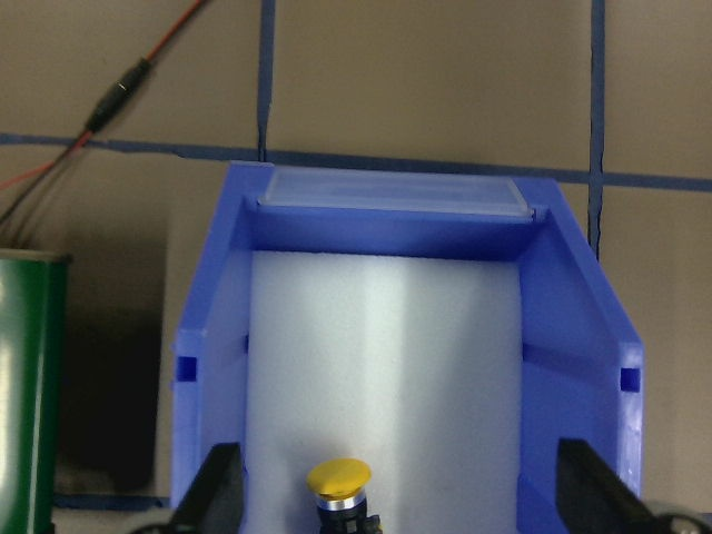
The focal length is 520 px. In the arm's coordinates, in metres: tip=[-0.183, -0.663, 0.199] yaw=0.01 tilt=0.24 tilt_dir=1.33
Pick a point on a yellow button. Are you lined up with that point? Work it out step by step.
Yellow button: pixel (337, 478)
Where the gripper would land: (363, 391)
Error right in the picture ≈ -0.016 m
Error up in the picture ≈ -0.048 m
Picture right, in the arm's axes = (cos(yaw), sin(yaw)) = (cos(0.01), sin(0.01)) = (1.000, 0.010)
Picture up, in the arm's axes = (-sin(yaw), cos(yaw)) = (-0.010, 1.000)
Move = error right · picture right + error up · picture up = -0.016 · (1.000, 0.010) + (-0.048) · (-0.010, 1.000) = (-0.016, -0.048) m
New position = tip + move = (-0.183, -0.663) + (-0.016, -0.048) = (-0.199, -0.711) m
Distance to move = √((-0.016)² + (-0.048)²) = 0.051 m
Lined up (within 0.02 m)? 0.051 ≥ 0.02, so no
